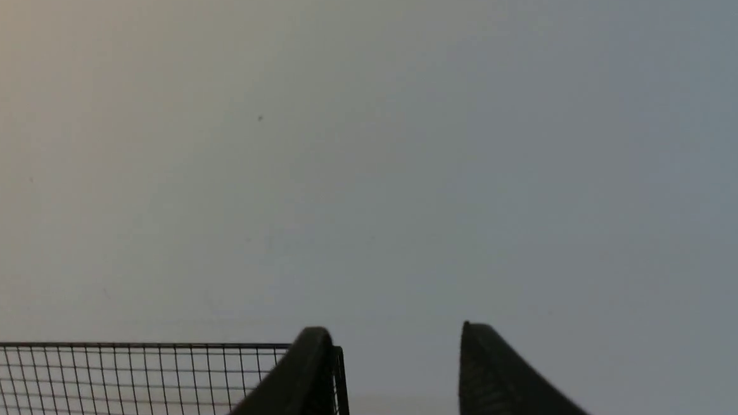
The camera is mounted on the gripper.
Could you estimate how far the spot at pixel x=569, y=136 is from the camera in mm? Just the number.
495
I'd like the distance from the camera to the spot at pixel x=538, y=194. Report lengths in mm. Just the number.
509
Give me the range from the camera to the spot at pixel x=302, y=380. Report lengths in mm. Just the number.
91
